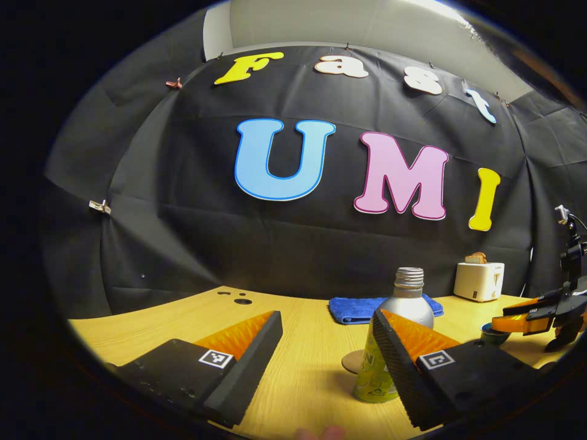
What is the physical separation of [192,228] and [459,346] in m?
0.749

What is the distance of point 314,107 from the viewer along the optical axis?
24.51 inches

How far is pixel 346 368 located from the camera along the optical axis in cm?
20.2

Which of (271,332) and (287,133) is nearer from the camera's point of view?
(271,332)

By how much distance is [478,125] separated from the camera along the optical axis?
551mm

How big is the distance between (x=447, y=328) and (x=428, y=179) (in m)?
0.565

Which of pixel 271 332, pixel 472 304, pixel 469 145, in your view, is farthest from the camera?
pixel 469 145

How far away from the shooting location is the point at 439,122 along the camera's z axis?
23.12 inches

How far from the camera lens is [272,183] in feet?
2.024

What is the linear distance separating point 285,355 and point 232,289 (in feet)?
1.484

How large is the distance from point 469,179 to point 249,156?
2.881 ft

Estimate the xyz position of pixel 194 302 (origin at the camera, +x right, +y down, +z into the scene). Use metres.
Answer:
(-0.287, 0.250, 0.454)

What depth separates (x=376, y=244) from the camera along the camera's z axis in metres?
0.603

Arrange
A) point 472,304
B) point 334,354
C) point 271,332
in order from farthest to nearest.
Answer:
1. point 472,304
2. point 334,354
3. point 271,332

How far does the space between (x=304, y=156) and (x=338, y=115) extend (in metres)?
0.236

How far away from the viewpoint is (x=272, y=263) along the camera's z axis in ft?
2.093

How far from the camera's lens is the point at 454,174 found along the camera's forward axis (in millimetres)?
575

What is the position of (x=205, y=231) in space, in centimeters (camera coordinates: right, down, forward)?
(-31.2, 4.5, 65.0)

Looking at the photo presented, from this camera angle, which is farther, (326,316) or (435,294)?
(435,294)

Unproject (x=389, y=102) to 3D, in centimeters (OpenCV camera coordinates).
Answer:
(36.3, -56.1, 61.0)

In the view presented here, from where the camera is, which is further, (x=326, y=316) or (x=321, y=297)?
(x=321, y=297)

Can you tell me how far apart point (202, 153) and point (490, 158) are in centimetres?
126.7

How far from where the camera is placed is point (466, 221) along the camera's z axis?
1.871ft
